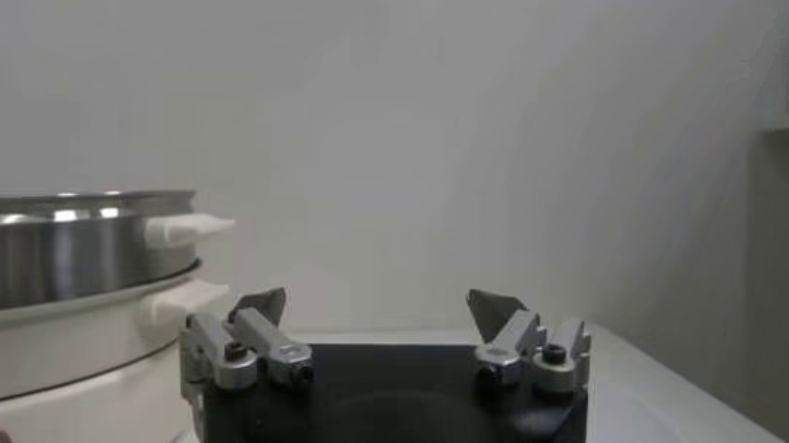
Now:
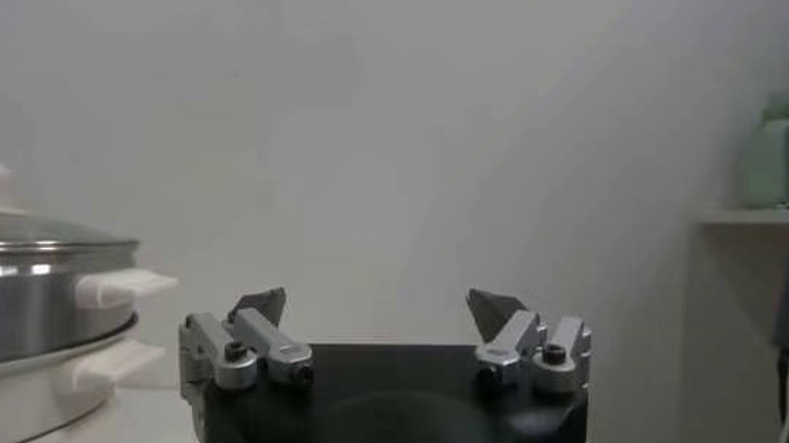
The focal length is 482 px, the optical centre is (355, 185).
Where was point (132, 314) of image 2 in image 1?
[195, 257]
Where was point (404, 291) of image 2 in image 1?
[451, 226]
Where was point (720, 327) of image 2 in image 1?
[786, 238]
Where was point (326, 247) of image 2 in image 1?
[370, 190]
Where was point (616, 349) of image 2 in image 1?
[673, 268]
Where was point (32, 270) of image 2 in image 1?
[103, 214]
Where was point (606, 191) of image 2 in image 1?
[654, 107]
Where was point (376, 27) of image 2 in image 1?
out of view
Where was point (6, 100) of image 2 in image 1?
[52, 78]
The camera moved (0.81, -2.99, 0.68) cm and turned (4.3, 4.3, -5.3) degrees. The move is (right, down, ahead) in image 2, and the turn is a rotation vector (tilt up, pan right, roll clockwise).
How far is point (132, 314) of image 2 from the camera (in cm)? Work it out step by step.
In image 1: (195, 257)
Lens distortion: small
With the camera's turn undone = (195, 257) rotated by (-4.3, -4.3, 5.3) degrees = (143, 280)
Shift in y = 280 − 314 = -34 px
Pixels from centre = 280 − 185 = 95 px
Depth = (focal length × move down − pixels from centre × move ahead) / shift = (482 × (-2.99) − 95 × 0.68) / (-34) = (-1441.18 − 64.6) / (-34) = -1505.78 / (-34) = 44.3 cm
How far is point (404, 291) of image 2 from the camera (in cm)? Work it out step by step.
In image 1: (451, 226)
Lens distortion: small
With the camera's turn undone = (451, 226) rotated by (-4.3, -4.3, 5.3) degrees = (409, 269)
Shift in y = 269 − 291 = -22 px
Pixels from centre = 269 − 185 = 84 px
Depth = (focal length × move down − pixels from centre × move ahead) / shift = (482 × (-2.99) − 84 × 0.68) / (-22) = (-1441.18 − 57.12) / (-22) = -1498.3 / (-22) = 68.1 cm
